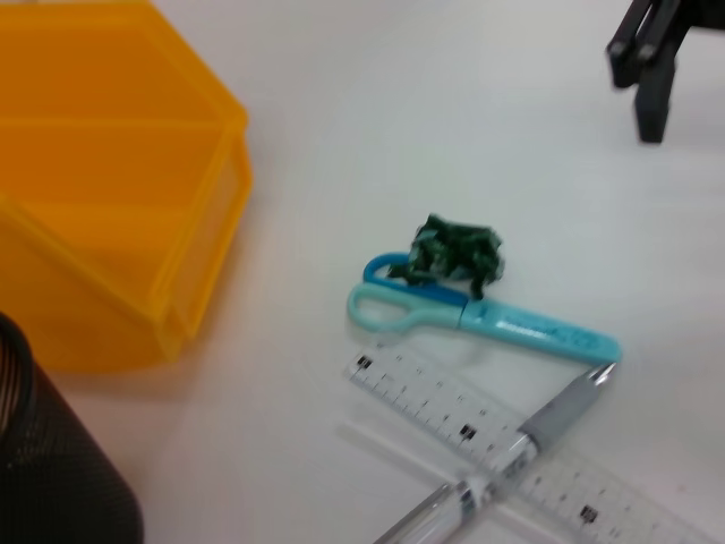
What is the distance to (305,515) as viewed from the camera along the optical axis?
268mm

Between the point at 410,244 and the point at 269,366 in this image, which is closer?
the point at 269,366

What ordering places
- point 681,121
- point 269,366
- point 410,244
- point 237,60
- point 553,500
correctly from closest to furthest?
1. point 553,500
2. point 269,366
3. point 410,244
4. point 681,121
5. point 237,60

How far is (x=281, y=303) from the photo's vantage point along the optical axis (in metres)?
0.34

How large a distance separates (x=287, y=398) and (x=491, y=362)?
0.09 metres

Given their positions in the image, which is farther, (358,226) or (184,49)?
(358,226)

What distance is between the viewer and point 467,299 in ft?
1.05

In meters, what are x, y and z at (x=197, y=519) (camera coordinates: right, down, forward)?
(-0.061, 0.095, 0.271)

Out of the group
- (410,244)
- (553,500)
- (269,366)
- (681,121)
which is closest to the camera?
(553,500)

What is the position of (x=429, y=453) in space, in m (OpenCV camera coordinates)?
(0.030, 0.072, 0.279)

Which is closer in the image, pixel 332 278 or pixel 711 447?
pixel 711 447

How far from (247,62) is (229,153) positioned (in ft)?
0.64

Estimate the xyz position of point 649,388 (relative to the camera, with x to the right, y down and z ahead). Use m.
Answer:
(0.123, 0.047, 0.291)

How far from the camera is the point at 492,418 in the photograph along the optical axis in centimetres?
28.5

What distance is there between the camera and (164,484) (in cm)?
28.2

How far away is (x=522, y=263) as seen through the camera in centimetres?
34.4

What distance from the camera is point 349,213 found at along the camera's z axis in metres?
0.38

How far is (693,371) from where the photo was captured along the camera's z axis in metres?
0.29

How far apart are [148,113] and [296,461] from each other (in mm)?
188

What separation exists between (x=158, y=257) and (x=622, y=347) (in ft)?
0.77

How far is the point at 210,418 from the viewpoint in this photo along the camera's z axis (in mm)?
301

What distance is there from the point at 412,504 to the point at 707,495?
0.357 feet

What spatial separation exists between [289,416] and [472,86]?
268mm
